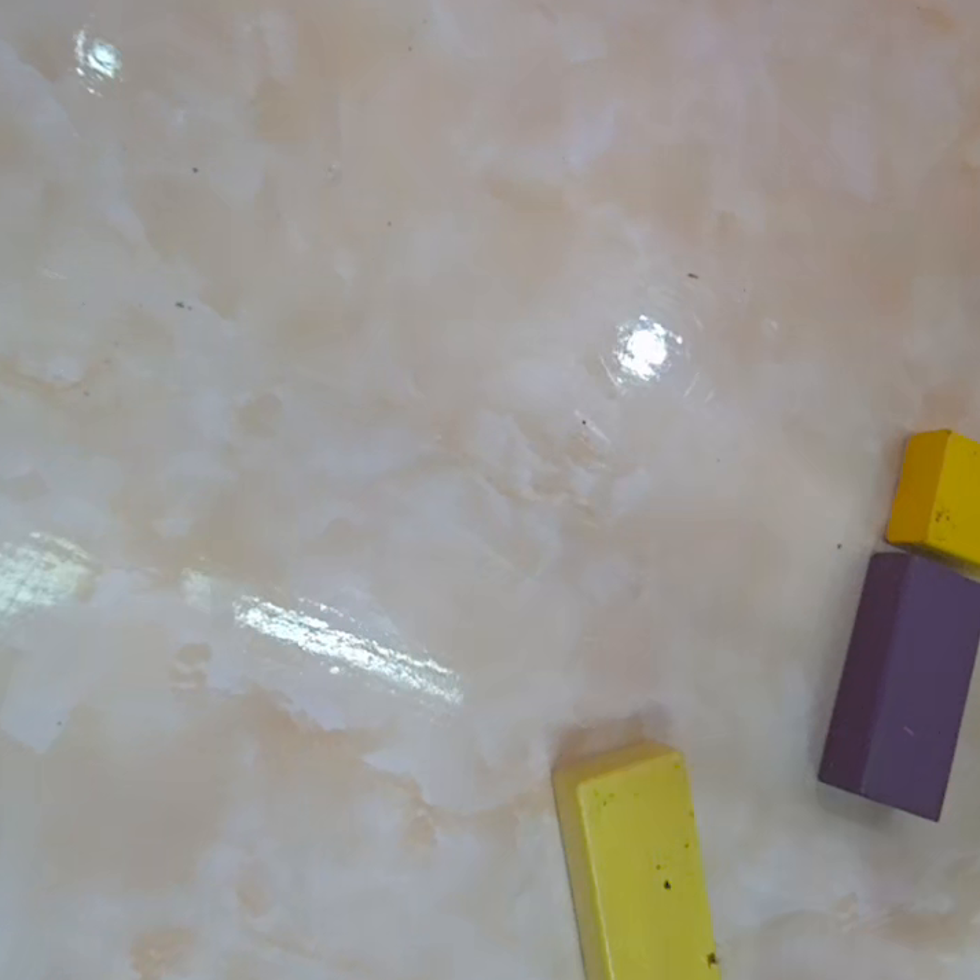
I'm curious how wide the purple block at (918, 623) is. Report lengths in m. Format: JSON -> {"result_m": 0.032}
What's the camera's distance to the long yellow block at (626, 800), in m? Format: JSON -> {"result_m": 0.212}
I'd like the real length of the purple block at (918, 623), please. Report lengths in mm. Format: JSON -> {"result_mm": 60}
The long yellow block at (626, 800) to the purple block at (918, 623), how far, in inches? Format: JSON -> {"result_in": 3.6}
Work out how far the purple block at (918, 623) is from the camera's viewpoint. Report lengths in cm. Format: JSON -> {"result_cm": 23.9}
